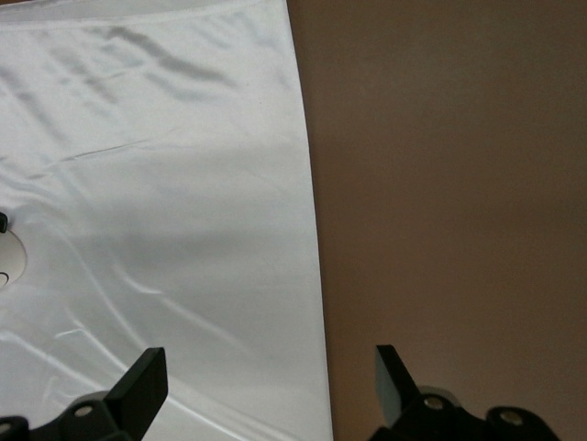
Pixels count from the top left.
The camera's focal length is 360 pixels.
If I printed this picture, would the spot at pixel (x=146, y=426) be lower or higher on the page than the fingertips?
Lower
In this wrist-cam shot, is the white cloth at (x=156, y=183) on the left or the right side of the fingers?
Left
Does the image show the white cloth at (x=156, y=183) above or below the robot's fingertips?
Above
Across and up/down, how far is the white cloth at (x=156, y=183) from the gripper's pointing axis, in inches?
Left: 6.3in, up: 3.0in
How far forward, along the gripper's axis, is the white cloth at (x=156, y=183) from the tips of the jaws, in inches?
Roughly 11.4in
